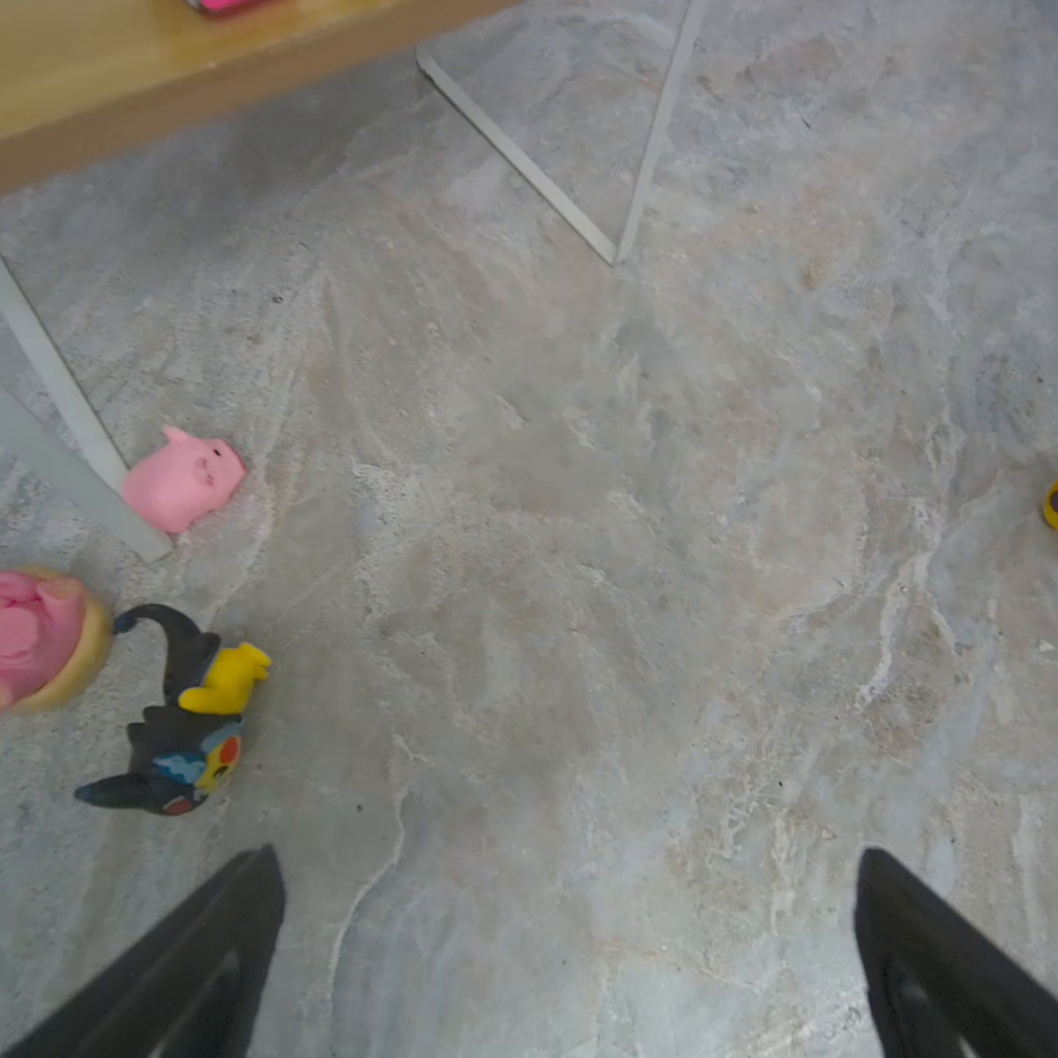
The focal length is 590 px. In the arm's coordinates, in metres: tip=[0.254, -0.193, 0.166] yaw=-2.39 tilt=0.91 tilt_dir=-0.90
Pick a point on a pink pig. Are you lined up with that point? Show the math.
Pink pig: pixel (184, 479)
Spot straight below the gripper: (512, 857)
Offset right in the picture ≈ -0.143 m
Offset up in the picture ≈ 0.135 m
Picture right, in the arm's axes = (cos(yaw), sin(yaw)) = (cos(-2.39), sin(-2.39)) = (-0.731, -0.683)
Picture up, in the arm's axes = (-sin(yaw), cos(yaw)) = (0.683, -0.731)
Move = offset right * picture right + offset up * picture up = -0.143 * (-0.731, -0.683) + 0.135 * (0.683, -0.731) = (0.197, -0.001) m
Target = tip + move = (0.254, -0.193) + (0.197, -0.001) = (0.451, -0.194) m
Length of the move = sqrt(0.197^2 + (-0.001)^2) = 0.197 m
Lined up (within 0.02 m)? 0.197 >= 0.02, so no
